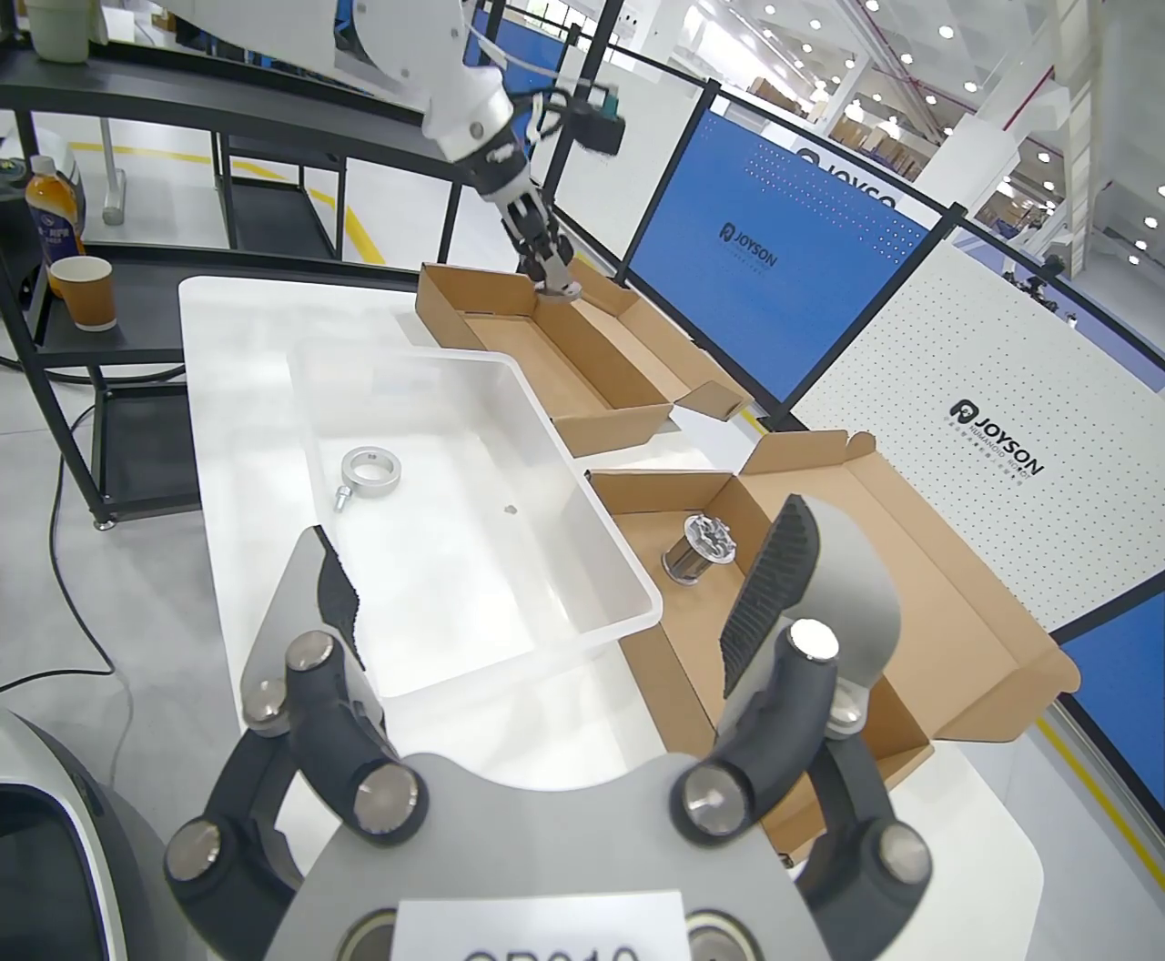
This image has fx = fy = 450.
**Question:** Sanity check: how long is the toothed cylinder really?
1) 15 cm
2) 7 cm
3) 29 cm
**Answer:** 2

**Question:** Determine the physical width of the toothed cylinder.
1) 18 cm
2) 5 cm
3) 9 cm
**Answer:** 2

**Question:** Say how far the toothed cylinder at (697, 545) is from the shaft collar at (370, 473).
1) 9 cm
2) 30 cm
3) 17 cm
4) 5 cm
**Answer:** 2

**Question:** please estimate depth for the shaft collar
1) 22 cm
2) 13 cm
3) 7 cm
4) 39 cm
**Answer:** 4

